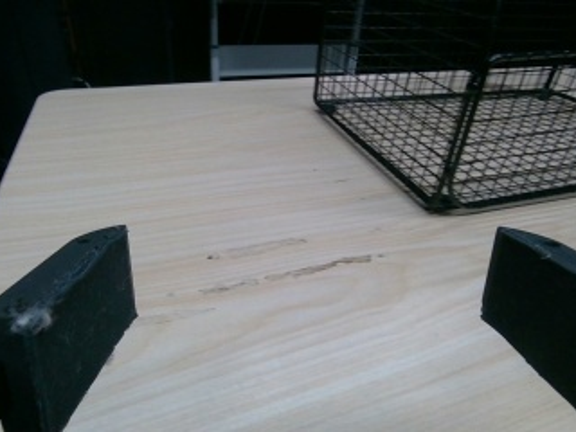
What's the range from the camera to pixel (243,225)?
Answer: I'd say 23.6 cm.
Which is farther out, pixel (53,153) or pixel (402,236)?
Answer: Pixel (53,153) is deeper.
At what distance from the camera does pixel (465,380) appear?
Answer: Roughly 16.0 cm from the viewpoint.
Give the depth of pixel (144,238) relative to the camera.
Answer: Its depth is about 21.9 cm.
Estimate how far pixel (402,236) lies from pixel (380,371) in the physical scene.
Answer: Around 9.8 cm, point to point.
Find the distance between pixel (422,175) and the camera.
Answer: Approximately 29.9 cm.
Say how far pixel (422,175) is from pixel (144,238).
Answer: Somewhere around 20.4 cm.
